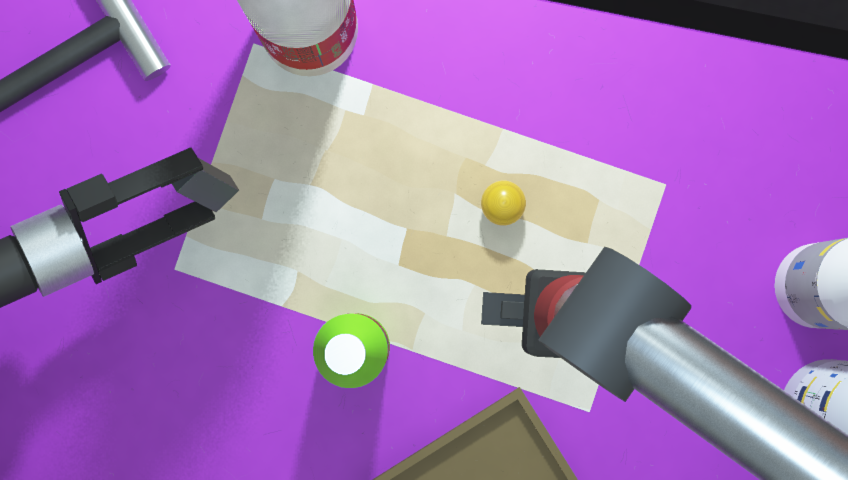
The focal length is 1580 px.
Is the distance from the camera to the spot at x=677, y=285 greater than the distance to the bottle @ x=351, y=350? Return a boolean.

true

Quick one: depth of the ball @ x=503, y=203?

137 centimeters

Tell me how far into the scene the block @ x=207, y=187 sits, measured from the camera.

132 centimeters

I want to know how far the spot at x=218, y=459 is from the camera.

140 centimeters

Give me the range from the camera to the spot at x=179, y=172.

129 centimeters

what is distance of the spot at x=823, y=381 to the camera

130 centimeters

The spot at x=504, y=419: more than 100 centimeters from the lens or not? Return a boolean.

true

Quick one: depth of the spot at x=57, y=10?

142 centimeters

